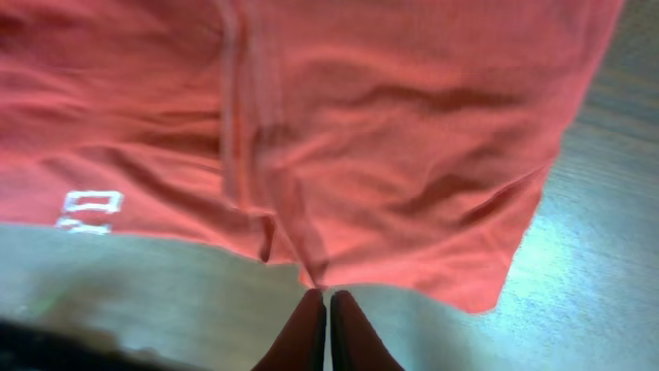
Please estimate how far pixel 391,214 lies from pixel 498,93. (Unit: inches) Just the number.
3.3

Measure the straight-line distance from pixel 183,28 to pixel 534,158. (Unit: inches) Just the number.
7.7

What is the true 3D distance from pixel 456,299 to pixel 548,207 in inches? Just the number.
3.2

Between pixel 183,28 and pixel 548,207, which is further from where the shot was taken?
pixel 548,207

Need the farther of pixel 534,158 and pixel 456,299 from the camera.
pixel 456,299

